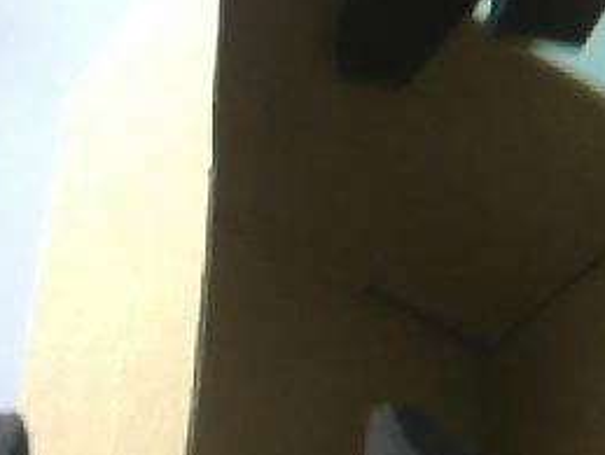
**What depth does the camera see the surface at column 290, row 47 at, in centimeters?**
I'd say 30.7 cm.

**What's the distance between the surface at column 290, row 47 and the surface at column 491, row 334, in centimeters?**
roughly 15.9 cm

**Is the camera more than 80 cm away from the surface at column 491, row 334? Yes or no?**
No

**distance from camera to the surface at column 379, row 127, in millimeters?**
The depth is 336 mm.

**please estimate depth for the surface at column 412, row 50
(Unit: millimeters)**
Roughly 302 mm.

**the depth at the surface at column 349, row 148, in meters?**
0.342 m.

